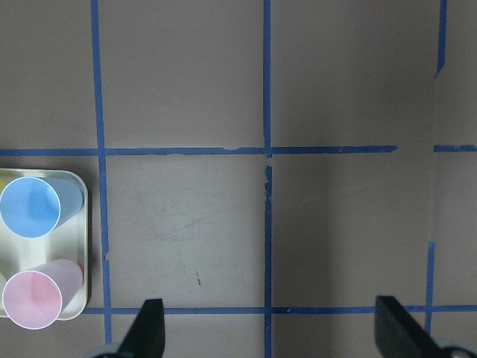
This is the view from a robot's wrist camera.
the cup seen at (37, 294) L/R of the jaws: left
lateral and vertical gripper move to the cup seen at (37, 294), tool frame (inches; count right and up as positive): (-11.7, -5.4)
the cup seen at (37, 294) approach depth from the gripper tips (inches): 11.9
